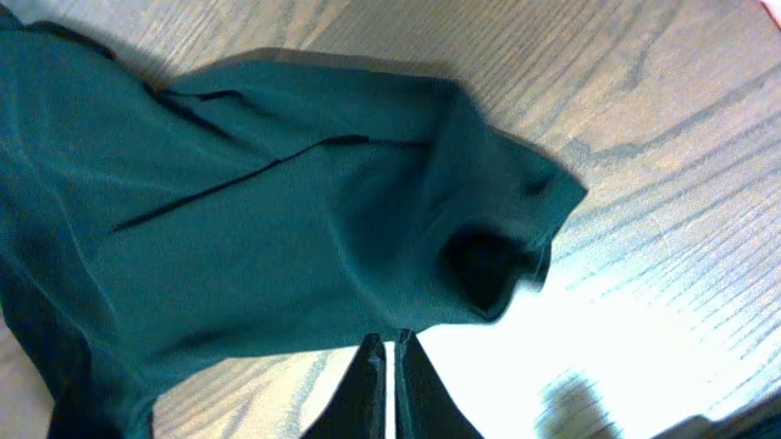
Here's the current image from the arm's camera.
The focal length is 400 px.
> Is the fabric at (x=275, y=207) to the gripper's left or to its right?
left
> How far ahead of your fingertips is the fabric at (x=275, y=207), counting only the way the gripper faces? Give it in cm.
21.2
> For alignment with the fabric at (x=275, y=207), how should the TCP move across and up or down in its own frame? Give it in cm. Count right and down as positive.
(-8.8, 5.0)
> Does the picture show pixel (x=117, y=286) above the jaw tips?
yes
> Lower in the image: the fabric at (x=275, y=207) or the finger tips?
the finger tips
